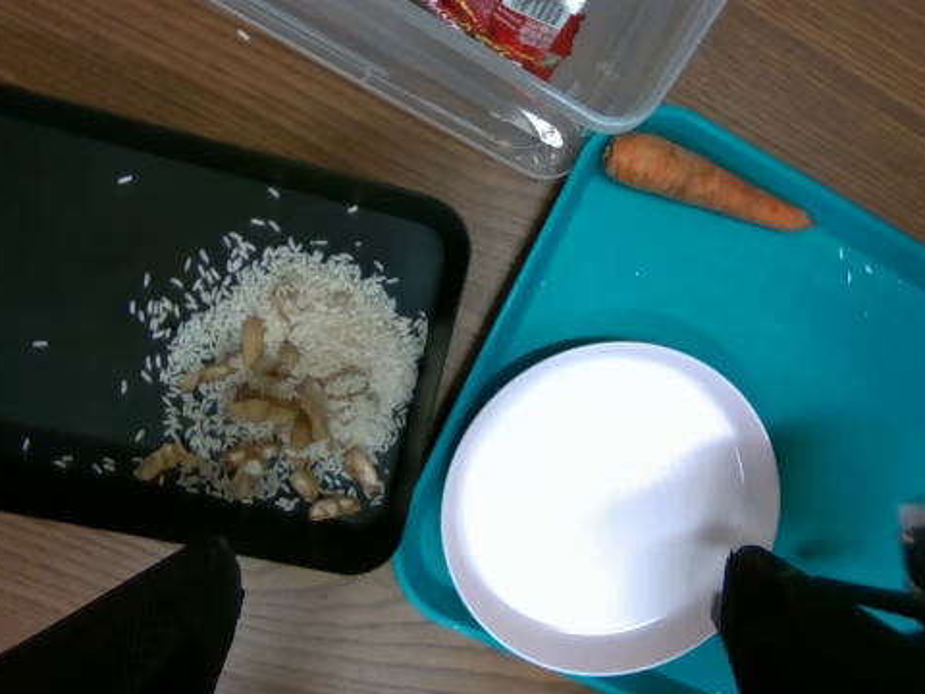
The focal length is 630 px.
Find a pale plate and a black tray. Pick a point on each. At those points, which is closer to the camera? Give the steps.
Pale plate: pixel (611, 475), depth ≈ 34.8 cm
Black tray: pixel (0, 211), depth ≈ 30.2 cm
Depths: 30.2 < 34.8
Answer: black tray
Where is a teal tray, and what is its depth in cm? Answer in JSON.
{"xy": [920, 386], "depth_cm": 36.8}
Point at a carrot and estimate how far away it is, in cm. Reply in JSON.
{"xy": [650, 164], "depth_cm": 30.8}
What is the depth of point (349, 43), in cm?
30.9
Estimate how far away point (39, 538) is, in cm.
32.4
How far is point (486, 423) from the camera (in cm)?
32.9
